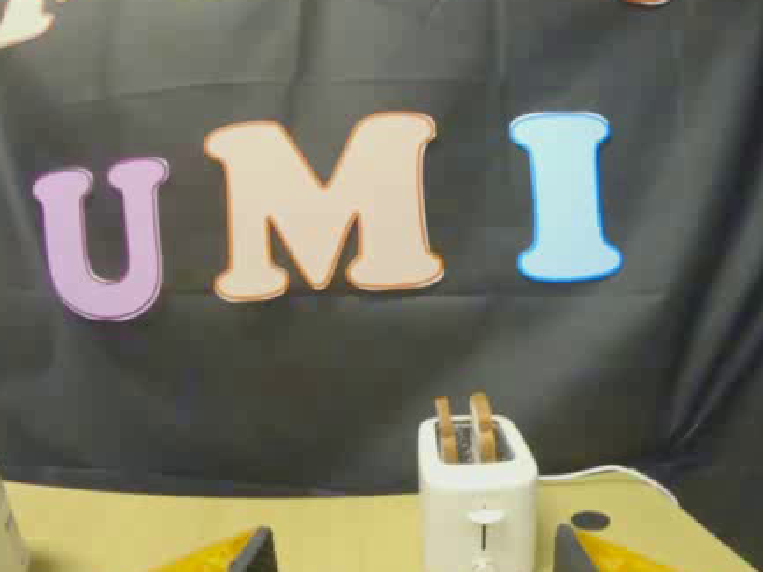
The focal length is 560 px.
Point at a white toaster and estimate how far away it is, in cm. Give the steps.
Pixel: (480, 511)
Edges: (420, 503), (535, 500)
Size in the image = sqrt((535 - 420)**2 + (503 - 500)**2) = 115 px
Physical size ~ 11.9 cm
Distance from the camera = focal length * physical size / size in the image = 560 * 11.9 / 115 = 57.9 cm
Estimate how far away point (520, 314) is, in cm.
89.3
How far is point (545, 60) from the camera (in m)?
0.864
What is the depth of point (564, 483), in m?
0.863
